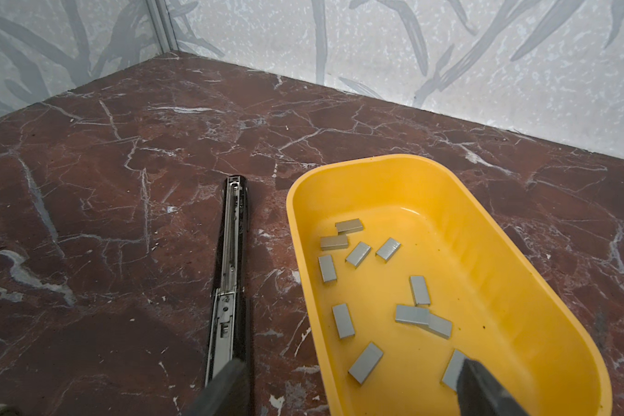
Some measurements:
jaw tip to the long black stapler @ (230,262) distance: 20.4 cm
claw tip to the yellow tray @ (396,158) distance: 25.0 cm
